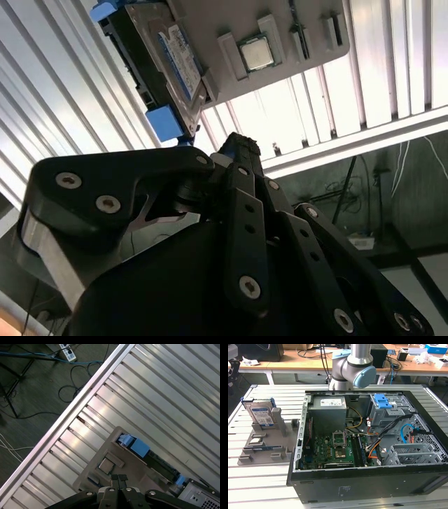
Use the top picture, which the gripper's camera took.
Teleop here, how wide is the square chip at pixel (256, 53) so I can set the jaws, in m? It measures about 0.03 m.
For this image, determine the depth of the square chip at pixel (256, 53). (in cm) Somewhere near 32 cm.
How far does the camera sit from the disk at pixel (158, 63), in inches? Maybe 8 in.
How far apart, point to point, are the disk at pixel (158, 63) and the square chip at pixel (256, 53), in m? About 0.16 m.
